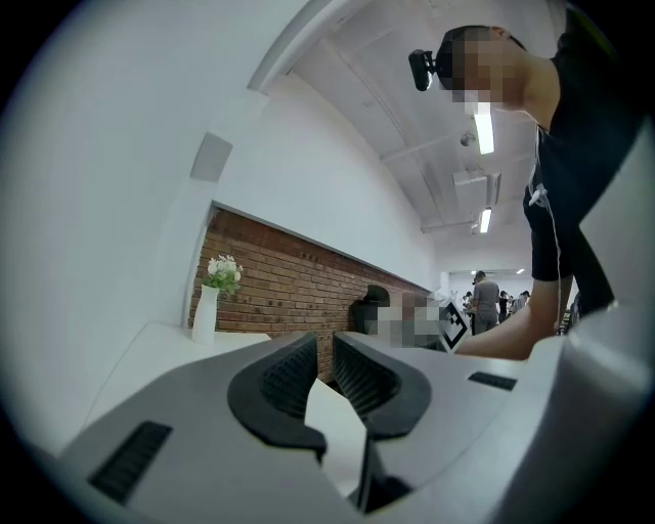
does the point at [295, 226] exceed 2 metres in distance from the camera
no
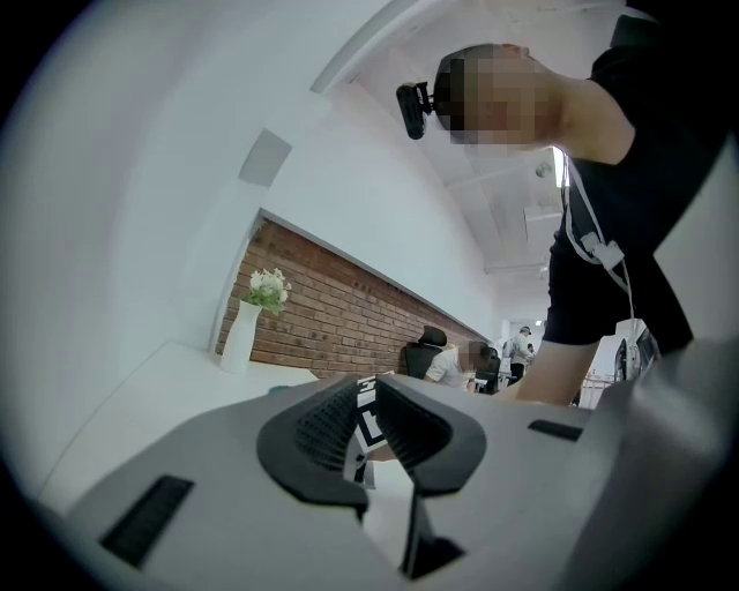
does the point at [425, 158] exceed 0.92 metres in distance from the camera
yes
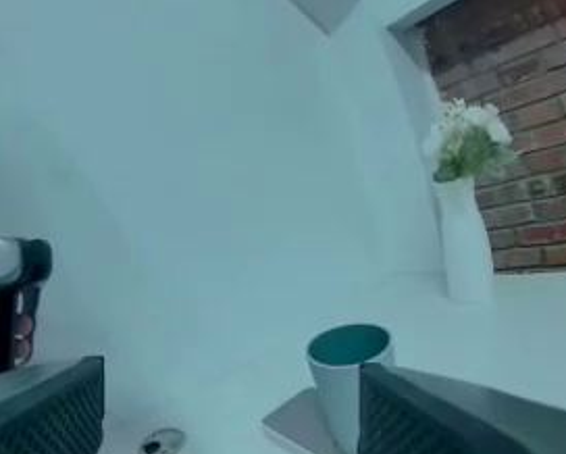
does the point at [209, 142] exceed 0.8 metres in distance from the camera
no
